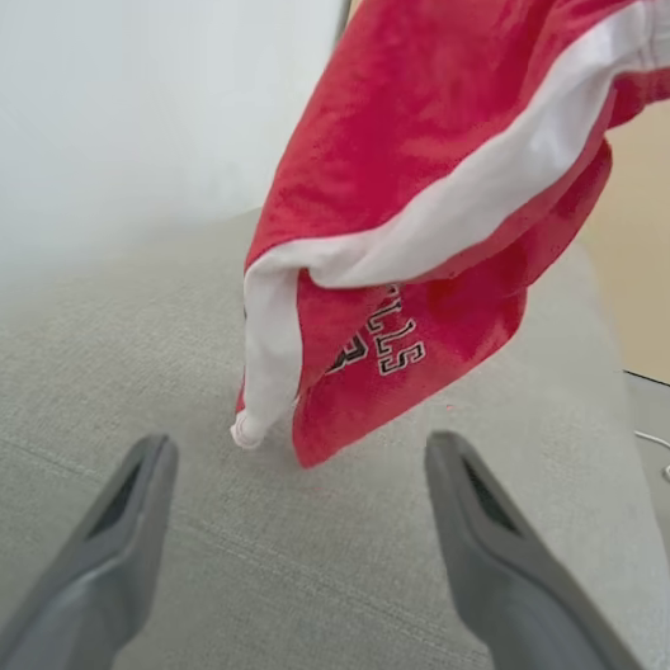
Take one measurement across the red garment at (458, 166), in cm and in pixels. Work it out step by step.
True size ≈ 11.1 cm
Edge pixels: (326, 70), (566, 245)
Size in the image = sqrt((566 - 326)^2 + (245 - 70)^2) = 297 px
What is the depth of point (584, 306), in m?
0.736
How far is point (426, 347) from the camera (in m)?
0.283
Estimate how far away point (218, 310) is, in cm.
48.7
